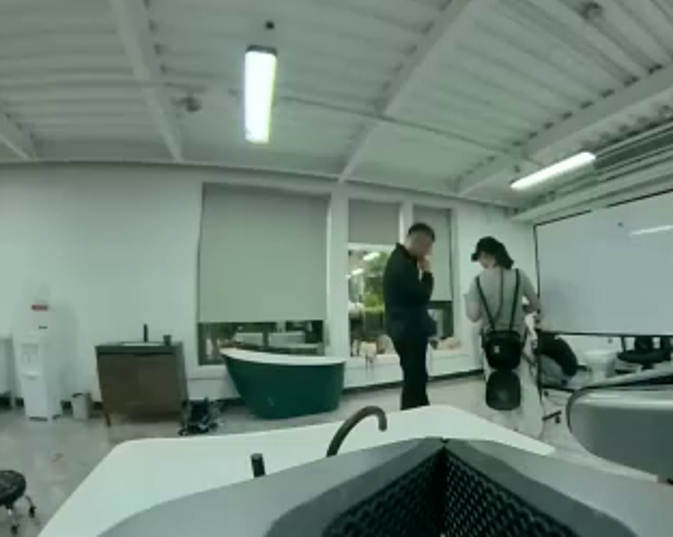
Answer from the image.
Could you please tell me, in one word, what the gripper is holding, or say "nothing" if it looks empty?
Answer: Nothing
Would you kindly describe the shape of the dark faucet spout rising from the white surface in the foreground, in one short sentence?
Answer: The spout is curved in an arch, like a hook.
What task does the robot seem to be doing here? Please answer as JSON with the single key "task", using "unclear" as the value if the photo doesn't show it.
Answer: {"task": "unclear"}
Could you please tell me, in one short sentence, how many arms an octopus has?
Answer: An octopus has eight arms.
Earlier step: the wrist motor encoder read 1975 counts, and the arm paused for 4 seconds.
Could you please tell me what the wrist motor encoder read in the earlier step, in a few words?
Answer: 1975 counts
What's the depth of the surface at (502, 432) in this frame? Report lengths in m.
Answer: 1.07 meters
